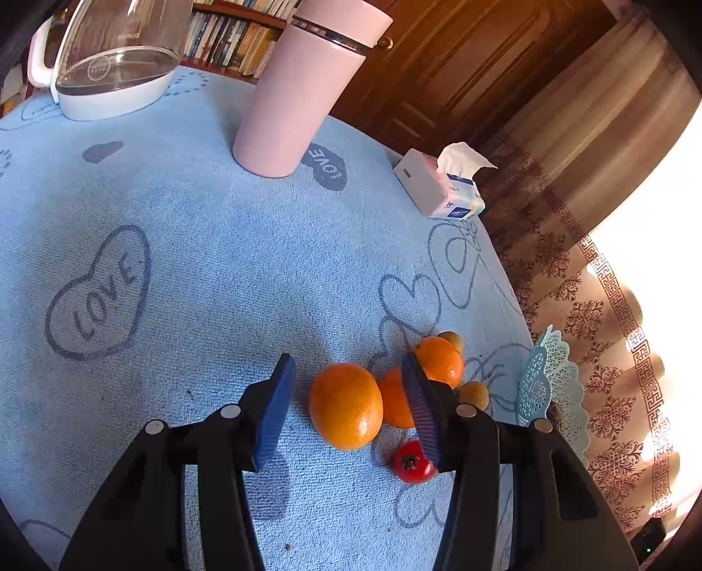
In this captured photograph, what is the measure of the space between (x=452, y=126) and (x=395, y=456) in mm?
1255

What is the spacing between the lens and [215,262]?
0.143 meters

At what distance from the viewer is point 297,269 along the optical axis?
0.572 ft

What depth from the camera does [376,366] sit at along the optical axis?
0.557ft

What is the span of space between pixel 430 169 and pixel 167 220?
296mm

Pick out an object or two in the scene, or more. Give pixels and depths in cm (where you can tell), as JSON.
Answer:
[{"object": "tissue pack", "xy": [438, 188], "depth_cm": 30.2}, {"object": "pink flask", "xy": [303, 88], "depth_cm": 14.5}, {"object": "large orange", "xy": [345, 406], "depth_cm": 10.8}, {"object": "cherry tomato", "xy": [411, 460], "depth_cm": 12.6}, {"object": "glass kettle", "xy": [114, 57]}]

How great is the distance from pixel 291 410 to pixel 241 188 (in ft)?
0.517

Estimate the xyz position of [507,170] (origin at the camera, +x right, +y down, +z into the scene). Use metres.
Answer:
(0.545, -0.408, 0.742)

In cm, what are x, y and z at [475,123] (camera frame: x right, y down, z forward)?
(56.9, -74.6, 94.3)

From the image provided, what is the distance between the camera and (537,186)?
0.678m

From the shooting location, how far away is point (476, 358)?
235 millimetres

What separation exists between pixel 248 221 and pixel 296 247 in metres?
0.039

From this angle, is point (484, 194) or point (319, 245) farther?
point (484, 194)

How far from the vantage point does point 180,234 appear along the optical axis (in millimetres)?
136

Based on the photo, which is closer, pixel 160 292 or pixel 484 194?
pixel 160 292

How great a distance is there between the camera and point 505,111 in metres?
0.859

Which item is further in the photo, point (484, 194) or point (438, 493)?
point (484, 194)

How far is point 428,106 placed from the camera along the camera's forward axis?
0.926 meters
